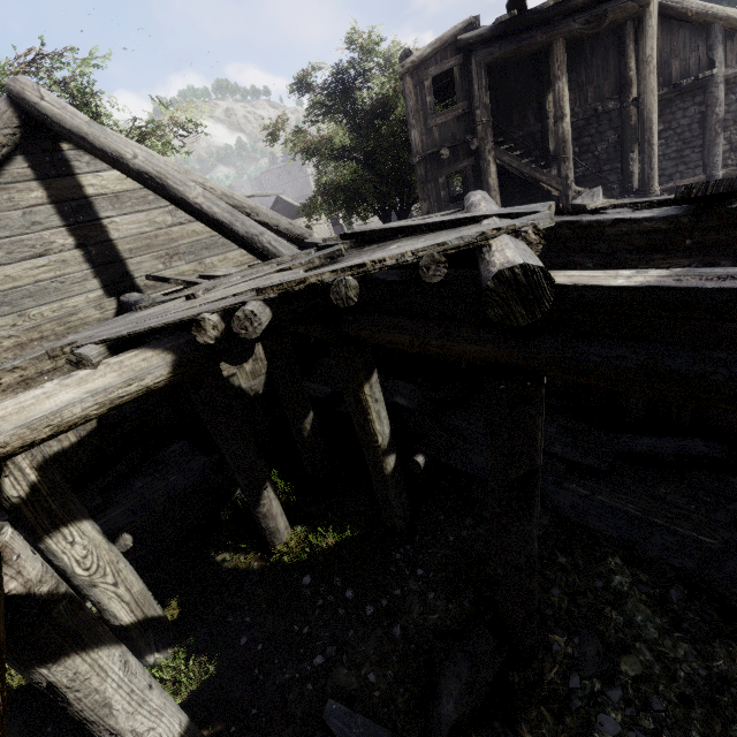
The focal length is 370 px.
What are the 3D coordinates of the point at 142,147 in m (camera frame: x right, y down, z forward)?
(-3.99, -3.89, 6.50)

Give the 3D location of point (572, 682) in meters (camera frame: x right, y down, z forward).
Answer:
(2.96, 4.54, 5.33)

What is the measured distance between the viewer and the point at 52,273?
612 cm

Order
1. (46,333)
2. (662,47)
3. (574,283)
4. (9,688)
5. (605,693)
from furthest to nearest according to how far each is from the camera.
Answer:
(662,47) → (9,688) → (46,333) → (605,693) → (574,283)

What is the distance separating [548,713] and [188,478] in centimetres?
655

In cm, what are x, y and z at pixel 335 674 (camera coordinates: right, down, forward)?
(-50, 462, 557)

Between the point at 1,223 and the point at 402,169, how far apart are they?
53.5 feet

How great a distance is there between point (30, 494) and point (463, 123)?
14.1 m

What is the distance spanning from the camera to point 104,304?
21.5 ft

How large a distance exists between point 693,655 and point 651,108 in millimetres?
13362

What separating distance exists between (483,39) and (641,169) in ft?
20.4

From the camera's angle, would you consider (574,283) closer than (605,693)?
Yes

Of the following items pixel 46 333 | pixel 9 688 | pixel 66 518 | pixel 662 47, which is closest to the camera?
pixel 66 518

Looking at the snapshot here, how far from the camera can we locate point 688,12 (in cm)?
1119

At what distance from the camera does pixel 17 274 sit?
19.2 feet

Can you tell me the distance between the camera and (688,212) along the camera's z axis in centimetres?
384

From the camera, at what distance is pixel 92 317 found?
647 centimetres

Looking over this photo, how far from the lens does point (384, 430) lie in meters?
5.82

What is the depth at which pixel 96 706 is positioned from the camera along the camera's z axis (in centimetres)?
325

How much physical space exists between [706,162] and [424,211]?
9626 millimetres

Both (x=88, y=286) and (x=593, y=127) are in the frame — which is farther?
(x=593, y=127)

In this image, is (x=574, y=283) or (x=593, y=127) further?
(x=593, y=127)

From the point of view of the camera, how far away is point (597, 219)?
446 cm
